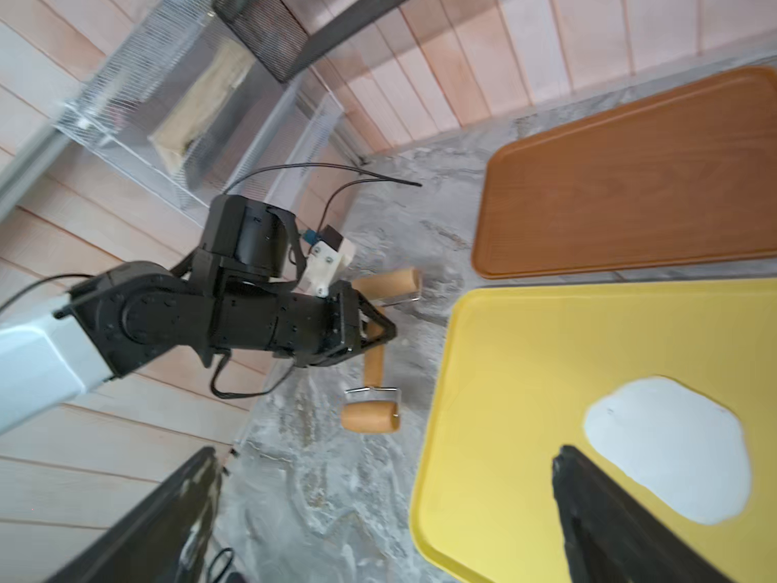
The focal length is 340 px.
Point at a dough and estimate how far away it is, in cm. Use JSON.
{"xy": [670, 448], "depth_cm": 27.0}
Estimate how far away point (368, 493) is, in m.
0.41
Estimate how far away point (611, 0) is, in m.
0.44
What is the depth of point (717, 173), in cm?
34.6
